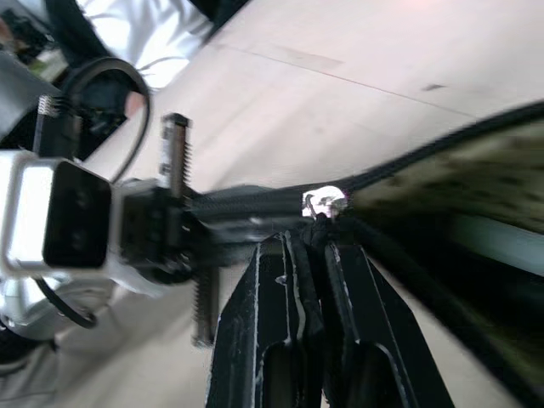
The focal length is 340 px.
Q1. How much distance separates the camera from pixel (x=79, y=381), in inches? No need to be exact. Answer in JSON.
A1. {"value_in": 11}

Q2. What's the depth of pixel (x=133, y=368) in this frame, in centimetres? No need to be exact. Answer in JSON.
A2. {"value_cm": 26}

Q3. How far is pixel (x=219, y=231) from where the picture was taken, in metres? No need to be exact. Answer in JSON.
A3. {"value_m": 0.15}

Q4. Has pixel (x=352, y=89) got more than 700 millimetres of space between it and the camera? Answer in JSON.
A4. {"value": false}

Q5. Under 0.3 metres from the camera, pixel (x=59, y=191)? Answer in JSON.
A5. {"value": true}

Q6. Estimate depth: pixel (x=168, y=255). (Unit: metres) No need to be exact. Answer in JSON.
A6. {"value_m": 0.15}

